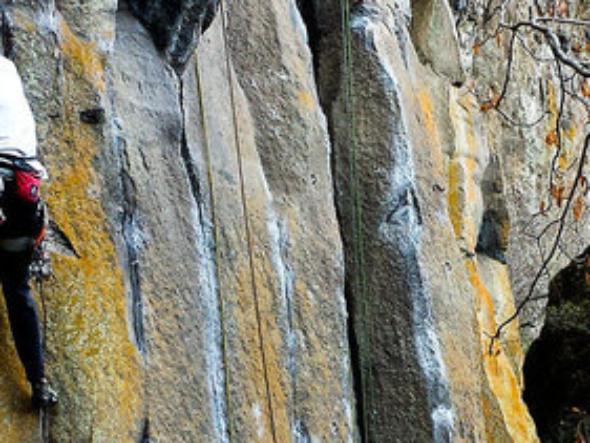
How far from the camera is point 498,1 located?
66.2 ft

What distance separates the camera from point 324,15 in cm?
1017

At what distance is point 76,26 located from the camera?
22.9ft

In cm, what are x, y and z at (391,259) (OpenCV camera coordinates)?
(71, 28, 935)

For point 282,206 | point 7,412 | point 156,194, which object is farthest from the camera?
point 282,206

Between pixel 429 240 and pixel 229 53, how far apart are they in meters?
2.08

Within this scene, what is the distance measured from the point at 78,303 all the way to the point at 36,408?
2.05 feet

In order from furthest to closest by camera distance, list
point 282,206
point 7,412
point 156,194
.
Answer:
point 282,206 > point 156,194 > point 7,412

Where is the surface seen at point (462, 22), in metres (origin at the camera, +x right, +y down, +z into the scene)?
(1.94, -2.30, 14.95)

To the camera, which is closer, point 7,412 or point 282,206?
point 7,412

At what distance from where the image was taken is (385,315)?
918 centimetres

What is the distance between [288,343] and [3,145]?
125 inches

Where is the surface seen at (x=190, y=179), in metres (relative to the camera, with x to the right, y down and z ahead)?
(-0.62, -0.24, 7.47)

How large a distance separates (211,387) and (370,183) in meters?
3.00

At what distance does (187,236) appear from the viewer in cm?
724

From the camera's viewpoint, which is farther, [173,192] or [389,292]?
[389,292]

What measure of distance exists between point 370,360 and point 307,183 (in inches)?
52.6

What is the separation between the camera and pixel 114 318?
21.0 feet

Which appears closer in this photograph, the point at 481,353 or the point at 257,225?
the point at 257,225

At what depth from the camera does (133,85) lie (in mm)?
7329

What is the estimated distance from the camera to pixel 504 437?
1059 centimetres

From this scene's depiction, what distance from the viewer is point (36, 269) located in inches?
243

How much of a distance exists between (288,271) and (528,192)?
12.1 meters
